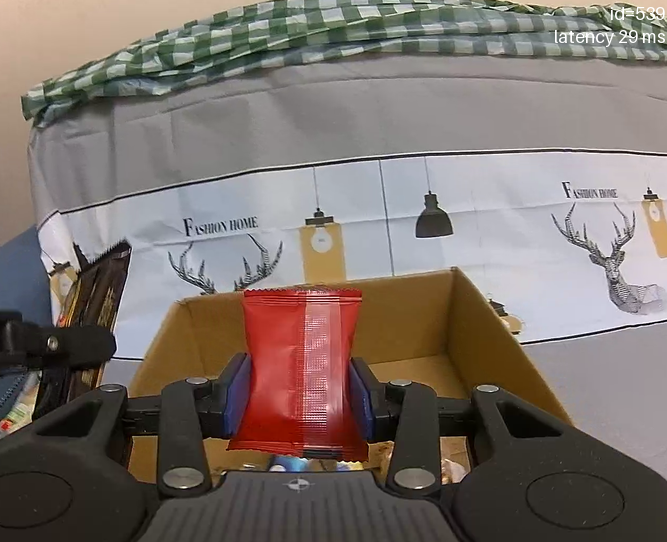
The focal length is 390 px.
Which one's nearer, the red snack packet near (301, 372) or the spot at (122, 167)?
red snack packet near (301, 372)
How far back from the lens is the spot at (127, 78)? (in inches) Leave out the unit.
20.5
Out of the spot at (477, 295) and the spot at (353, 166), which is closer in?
spot at (477, 295)
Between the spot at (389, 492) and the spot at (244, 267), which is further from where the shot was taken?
spot at (244, 267)
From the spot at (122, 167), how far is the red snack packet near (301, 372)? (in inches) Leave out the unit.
22.9
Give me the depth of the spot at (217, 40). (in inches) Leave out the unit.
20.9
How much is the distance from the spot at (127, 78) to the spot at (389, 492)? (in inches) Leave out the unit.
26.6
